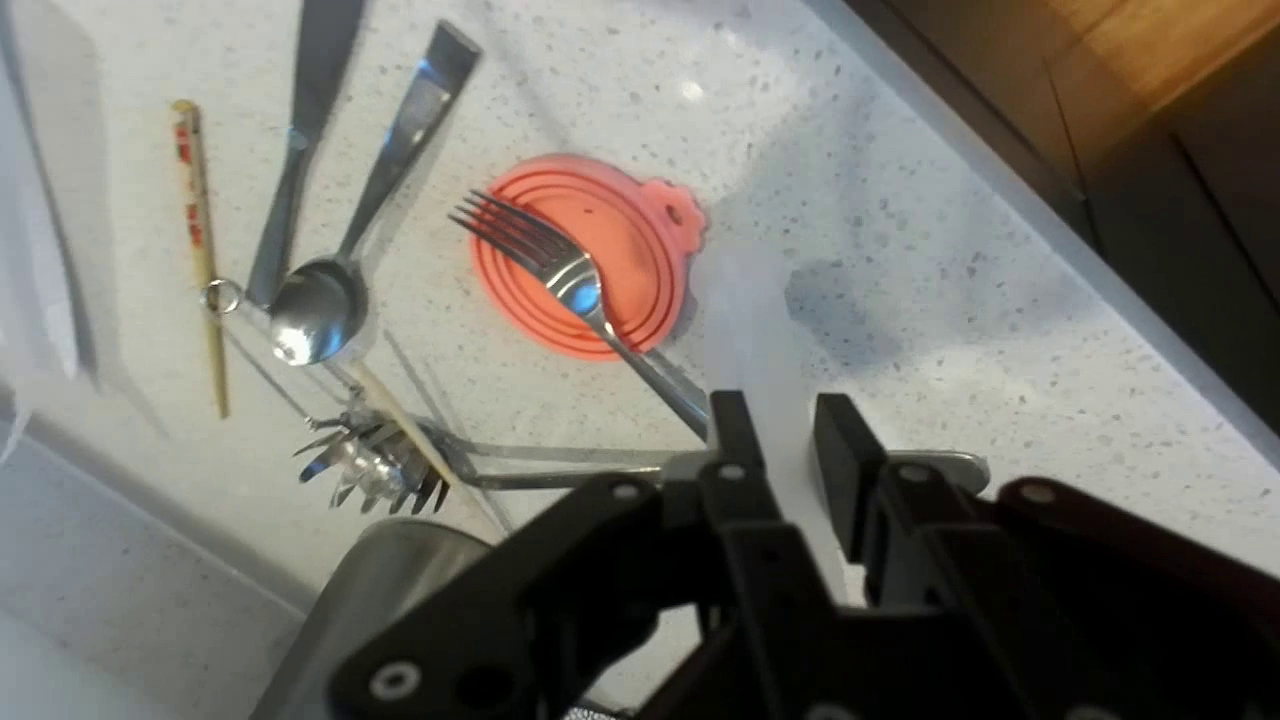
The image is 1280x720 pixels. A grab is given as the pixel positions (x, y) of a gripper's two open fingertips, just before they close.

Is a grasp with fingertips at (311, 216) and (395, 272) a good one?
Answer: Yes

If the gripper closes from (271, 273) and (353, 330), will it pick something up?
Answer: No

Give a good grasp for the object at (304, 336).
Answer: [[348, 181], [411, 225]]

